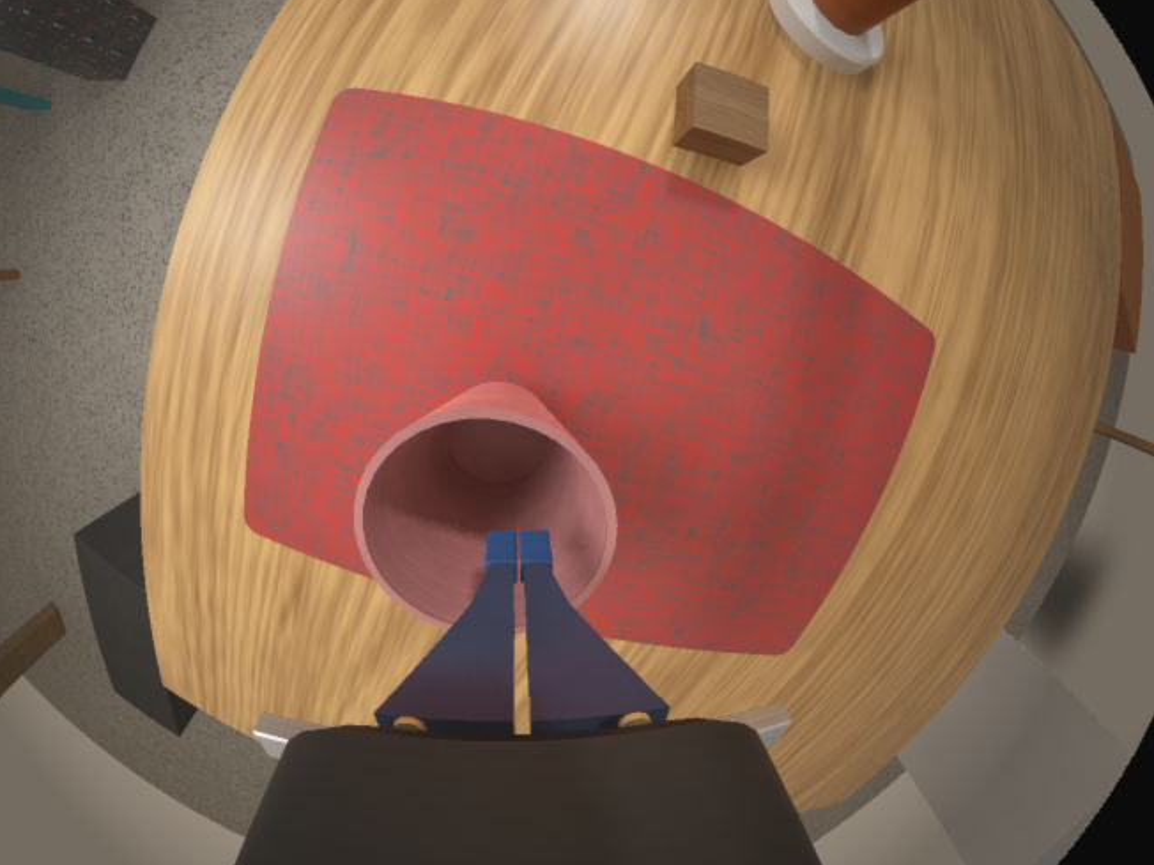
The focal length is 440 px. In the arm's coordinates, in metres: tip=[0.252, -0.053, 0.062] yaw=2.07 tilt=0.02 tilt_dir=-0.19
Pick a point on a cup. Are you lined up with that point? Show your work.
Cup: at (476, 494)
Where the gripper would land: (518, 447)
Gap right in the picture ≈ -0.022 m
Gap up in the picture ≈ -0.020 m
Picture right, in the arm's axes = (cos(yaw), sin(yaw)) = (cos(2.07), sin(2.07)) = (-0.479, 0.878)
Picture up, in the arm's axes = (-sin(yaw), cos(yaw)) = (-0.878, -0.479)
Move = gap right × picture right + gap up × picture up = -0.022 × (-0.479, 0.878) + (-0.020) × (-0.878, -0.479) = (0.028, -0.010) m
Target = tip + move = (0.252, -0.053) + (0.028, -0.010) = (0.280, -0.063) m
Distance to move = √(0.028² + (-0.010)²) = 0.030 m
Lined up (within 0.02 m)? 0.030 ≥ 0.02, so no
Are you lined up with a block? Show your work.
Block: at (721, 115)
Where the gripper would land: (518, 447)
Gap right in the picture ≈ 0.101 m
Gap up in the picture ≈ 0.171 m
Picture right, in the arm's axes = (cos(yaw), sin(yaw)) = (cos(2.07), sin(2.07)) = (-0.479, 0.878)
Picture up, in the arm's axes = (-sin(yaw), cos(yaw)) = (-0.878, -0.479)
Move = gap right × picture right + gap up × picture up = 0.101 × (-0.479, 0.878) + 0.171 × (-0.878, -0.479) = (-0.199, 0.007) m
Target = tip + move = (0.252, -0.053) + (-0.199, 0.007) = (0.053, -0.046) m
Distance to move = √((-0.199)² + 0.007²) = 0.199 m
Lined up (within 0.02 m)? 0.199 ≥ 0.02, so no
